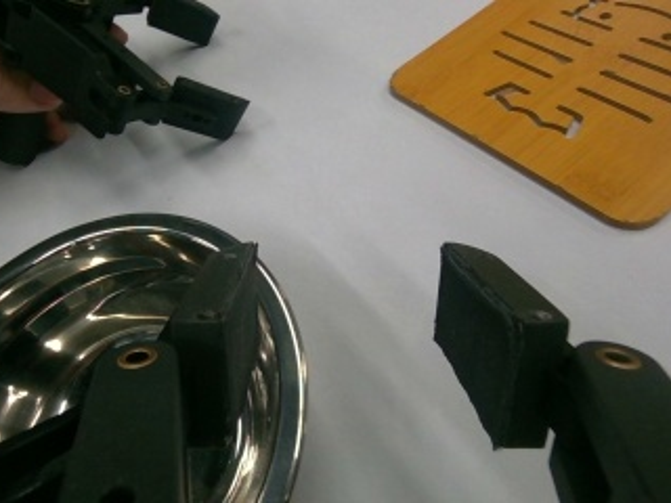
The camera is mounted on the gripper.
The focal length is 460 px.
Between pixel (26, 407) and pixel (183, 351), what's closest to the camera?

pixel (183, 351)

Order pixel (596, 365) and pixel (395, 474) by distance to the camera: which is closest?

pixel (596, 365)

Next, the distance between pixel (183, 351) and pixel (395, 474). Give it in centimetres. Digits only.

10.2

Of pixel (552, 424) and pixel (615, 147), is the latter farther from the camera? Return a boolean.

True

